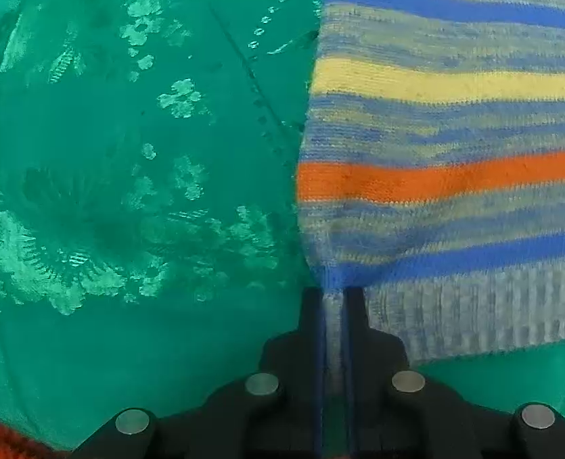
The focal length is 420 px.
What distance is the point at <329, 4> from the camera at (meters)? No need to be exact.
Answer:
0.12 m
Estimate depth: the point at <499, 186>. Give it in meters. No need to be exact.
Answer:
0.10 m
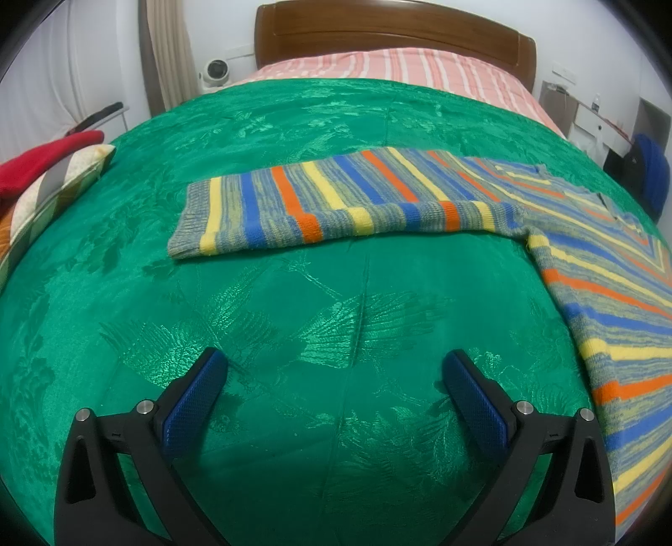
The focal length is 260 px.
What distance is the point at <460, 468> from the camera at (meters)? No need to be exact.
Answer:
0.07 m
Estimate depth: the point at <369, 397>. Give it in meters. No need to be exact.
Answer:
0.09 m
